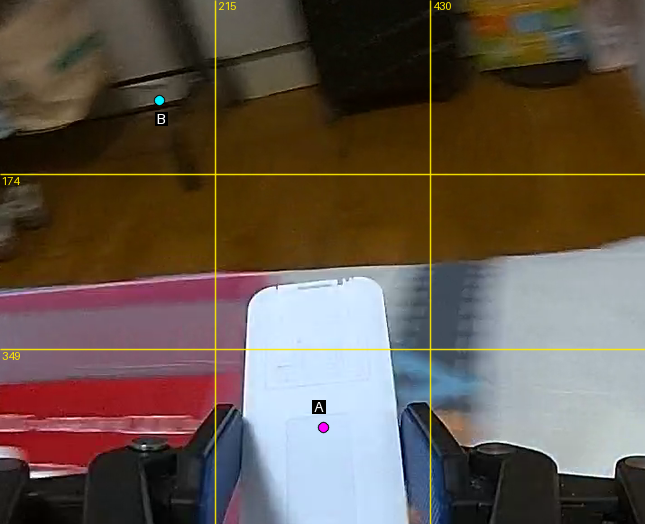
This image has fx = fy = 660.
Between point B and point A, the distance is 179.0 cm.
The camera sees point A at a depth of 13.1 cm.
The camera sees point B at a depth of 179.5 cm.
